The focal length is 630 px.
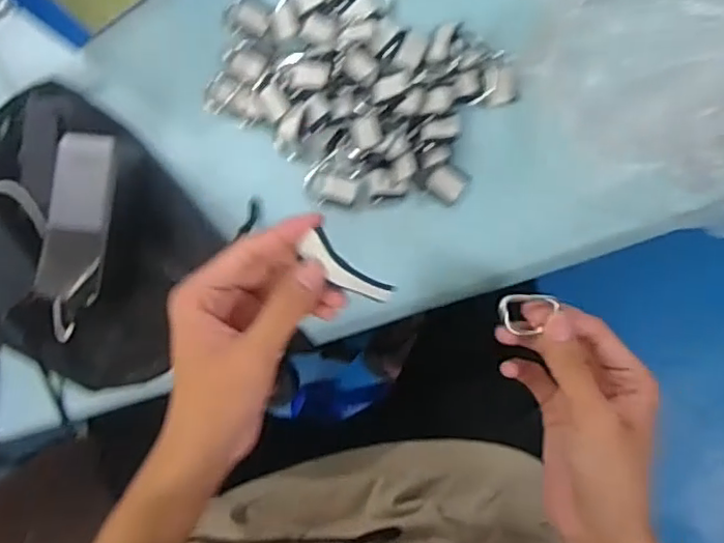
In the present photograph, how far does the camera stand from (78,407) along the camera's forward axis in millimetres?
517

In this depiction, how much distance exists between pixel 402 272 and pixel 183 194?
19.2 cm

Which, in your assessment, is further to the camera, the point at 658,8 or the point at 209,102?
the point at 209,102

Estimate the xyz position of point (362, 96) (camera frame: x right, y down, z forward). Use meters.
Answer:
(0.000, -0.140, 0.507)

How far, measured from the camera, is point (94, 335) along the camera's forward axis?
0.513m

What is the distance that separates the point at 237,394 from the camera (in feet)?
1.137

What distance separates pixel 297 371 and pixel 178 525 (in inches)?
33.90

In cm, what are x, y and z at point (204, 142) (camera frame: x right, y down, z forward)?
(-13.4, -11.0, 53.4)

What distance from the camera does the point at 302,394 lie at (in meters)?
1.197

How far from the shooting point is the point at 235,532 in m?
0.580

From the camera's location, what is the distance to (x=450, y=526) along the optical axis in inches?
21.55

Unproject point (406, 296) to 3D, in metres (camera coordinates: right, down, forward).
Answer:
(0.035, 0.020, 0.500)

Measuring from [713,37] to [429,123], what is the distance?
19.0cm

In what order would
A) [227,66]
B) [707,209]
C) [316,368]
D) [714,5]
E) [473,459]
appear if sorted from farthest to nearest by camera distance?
[316,368] > [473,459] > [227,66] > [707,209] > [714,5]

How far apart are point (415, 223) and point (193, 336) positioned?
0.705 ft

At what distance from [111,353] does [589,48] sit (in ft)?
1.394

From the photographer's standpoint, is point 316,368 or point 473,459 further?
point 316,368

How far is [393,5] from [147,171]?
0.243m

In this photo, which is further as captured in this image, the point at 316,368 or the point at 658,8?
the point at 316,368

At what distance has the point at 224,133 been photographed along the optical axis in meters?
0.537

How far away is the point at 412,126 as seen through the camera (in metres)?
0.484

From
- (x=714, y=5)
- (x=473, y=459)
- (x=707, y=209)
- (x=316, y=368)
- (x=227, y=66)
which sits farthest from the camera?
(x=316, y=368)

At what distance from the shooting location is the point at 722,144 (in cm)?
45.6
